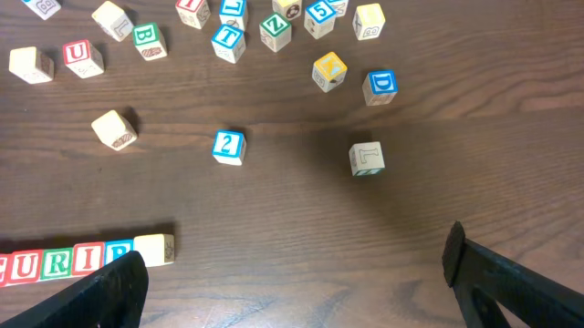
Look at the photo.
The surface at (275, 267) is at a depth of 32cm.
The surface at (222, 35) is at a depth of 36cm.
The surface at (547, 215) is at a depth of 34cm.
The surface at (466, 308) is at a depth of 8cm.
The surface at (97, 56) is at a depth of 37cm.
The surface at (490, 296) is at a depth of 8cm.
